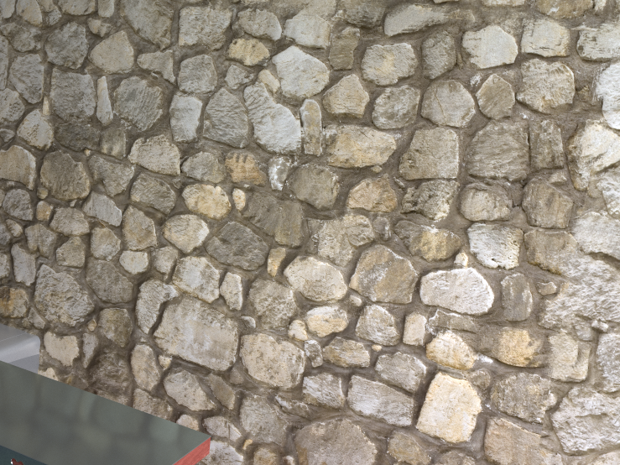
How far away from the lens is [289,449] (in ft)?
8.12

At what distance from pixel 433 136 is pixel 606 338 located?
720 millimetres

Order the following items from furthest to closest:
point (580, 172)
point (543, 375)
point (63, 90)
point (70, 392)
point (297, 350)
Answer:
point (63, 90) > point (297, 350) > point (543, 375) > point (580, 172) > point (70, 392)

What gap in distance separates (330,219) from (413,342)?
445 mm

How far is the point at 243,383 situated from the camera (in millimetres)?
2522

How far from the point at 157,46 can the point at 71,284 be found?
95cm

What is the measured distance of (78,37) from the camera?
8.47ft

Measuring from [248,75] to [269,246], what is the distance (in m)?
0.54

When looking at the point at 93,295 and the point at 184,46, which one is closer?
the point at 184,46

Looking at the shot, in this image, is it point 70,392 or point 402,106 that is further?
point 402,106

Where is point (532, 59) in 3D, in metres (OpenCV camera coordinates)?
(0.59, -0.46, 1.94)

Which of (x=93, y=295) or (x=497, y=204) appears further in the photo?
(x=93, y=295)

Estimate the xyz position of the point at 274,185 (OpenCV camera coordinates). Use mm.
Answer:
(-111, -147, 2347)

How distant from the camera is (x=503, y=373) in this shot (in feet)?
6.95

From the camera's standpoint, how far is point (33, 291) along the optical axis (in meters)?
2.87

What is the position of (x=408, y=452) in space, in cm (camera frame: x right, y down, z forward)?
(30, 67, 229)

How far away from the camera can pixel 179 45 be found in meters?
2.41

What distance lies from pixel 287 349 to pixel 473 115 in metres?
0.95

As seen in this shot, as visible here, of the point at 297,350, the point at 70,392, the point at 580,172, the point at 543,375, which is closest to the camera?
the point at 70,392

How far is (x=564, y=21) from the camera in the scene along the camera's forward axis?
1.89 m

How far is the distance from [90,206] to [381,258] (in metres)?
1.11

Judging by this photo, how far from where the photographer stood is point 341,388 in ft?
7.73

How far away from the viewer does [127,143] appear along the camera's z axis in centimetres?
256
